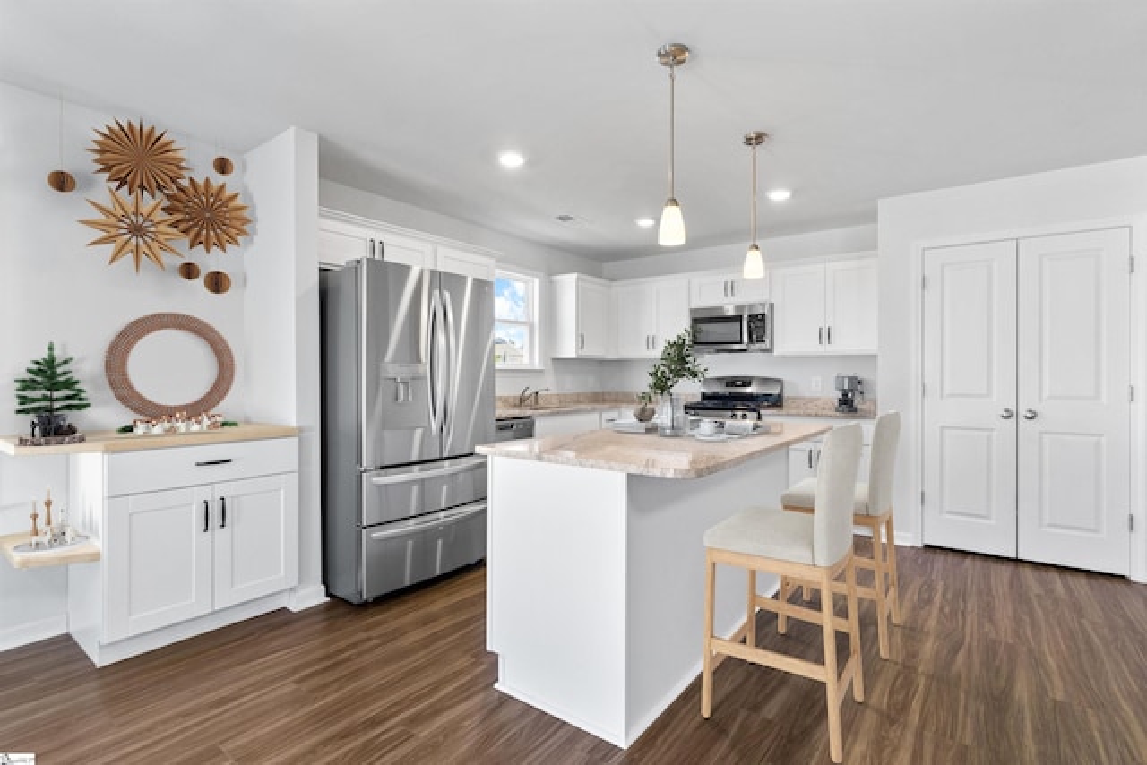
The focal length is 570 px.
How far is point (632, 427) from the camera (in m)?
2.797
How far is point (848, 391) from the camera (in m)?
4.871
